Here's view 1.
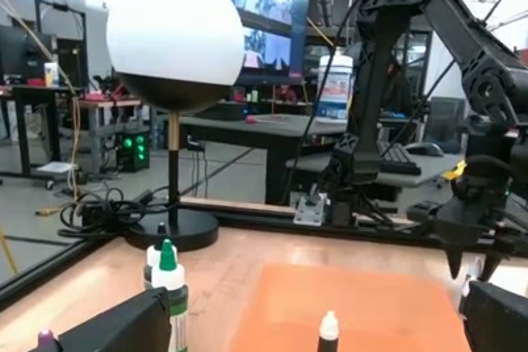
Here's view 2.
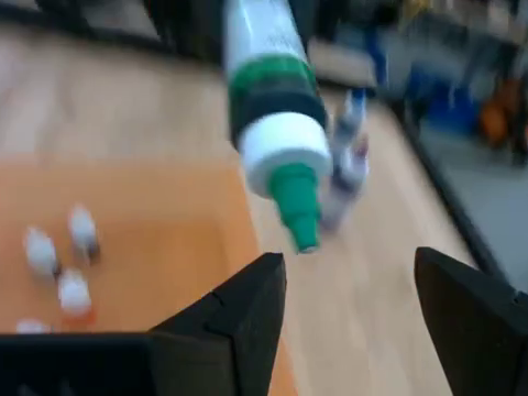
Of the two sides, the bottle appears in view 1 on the left.
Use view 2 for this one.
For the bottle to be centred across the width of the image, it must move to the left.
